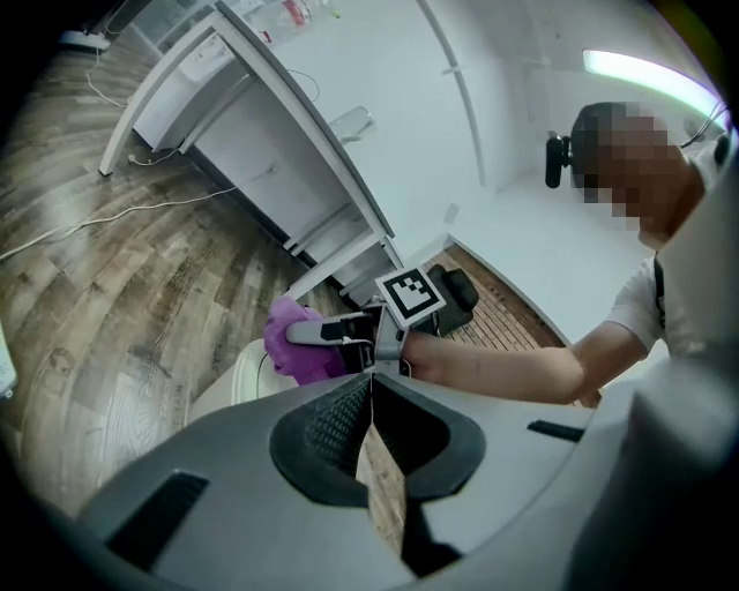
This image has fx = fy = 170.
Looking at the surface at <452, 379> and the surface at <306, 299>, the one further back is the surface at <306, 299>.
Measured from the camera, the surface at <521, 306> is 1178 mm away.
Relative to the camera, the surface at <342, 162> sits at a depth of 556 mm.
